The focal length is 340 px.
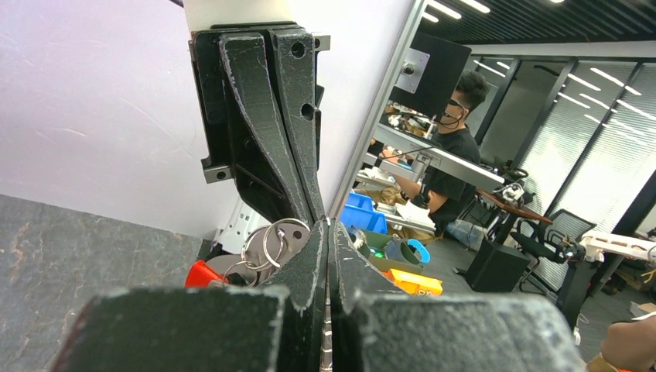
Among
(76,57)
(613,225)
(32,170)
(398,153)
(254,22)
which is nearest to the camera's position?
(254,22)

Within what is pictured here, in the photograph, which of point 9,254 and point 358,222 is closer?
point 9,254

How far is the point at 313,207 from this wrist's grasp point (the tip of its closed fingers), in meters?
0.03

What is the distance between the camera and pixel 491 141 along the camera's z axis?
4797mm

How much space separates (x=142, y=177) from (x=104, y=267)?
0.25 metres

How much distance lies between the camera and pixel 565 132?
4.06 m

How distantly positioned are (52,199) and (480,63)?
18.520ft

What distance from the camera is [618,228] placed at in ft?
10.83

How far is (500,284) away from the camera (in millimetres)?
2965

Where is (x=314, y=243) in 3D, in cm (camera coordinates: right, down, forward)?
(-0.6, 1.9, 11.3)

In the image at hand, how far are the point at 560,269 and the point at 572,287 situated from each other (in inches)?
132.11

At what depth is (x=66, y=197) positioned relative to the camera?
80.1cm

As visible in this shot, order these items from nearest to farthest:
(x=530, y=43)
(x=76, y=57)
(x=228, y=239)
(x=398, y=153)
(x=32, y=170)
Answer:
(x=228, y=239)
(x=76, y=57)
(x=32, y=170)
(x=398, y=153)
(x=530, y=43)

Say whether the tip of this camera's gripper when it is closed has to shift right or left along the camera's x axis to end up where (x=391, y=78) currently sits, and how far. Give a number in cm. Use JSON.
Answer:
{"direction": "right", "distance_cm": 14.6}

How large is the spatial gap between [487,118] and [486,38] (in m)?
1.23

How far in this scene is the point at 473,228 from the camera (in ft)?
12.99

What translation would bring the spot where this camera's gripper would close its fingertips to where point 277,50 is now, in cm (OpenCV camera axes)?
(-2.7, -8.9, 2.2)

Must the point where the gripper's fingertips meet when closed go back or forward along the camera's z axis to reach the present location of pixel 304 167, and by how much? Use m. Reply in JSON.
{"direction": "forward", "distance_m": 0.031}

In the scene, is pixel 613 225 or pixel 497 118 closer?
pixel 613 225

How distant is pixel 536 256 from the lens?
3404 millimetres

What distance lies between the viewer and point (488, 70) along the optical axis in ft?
16.46

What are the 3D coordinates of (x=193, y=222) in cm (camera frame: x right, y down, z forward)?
(-37.2, 9.6, 88.2)

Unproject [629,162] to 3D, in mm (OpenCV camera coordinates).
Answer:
(3074, -253, 3433)

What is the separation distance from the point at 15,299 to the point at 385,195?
1456 millimetres

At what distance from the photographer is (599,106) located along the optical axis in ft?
12.62

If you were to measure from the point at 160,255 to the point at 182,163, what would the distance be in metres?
0.23

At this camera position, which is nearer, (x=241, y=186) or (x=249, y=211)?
(x=241, y=186)
